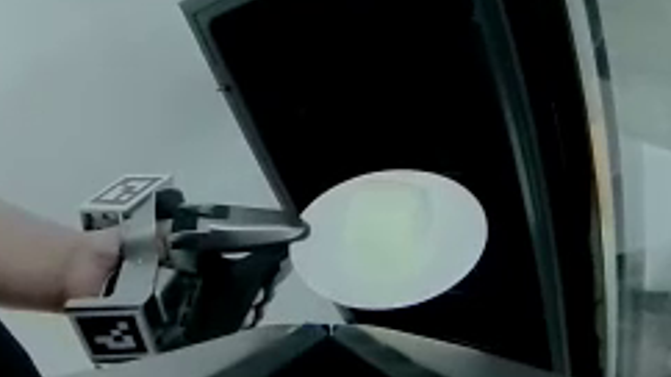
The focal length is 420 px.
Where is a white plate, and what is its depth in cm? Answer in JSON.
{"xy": [395, 237], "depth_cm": 31.1}
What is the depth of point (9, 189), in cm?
59.7
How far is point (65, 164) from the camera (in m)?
0.654
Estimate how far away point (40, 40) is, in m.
0.621
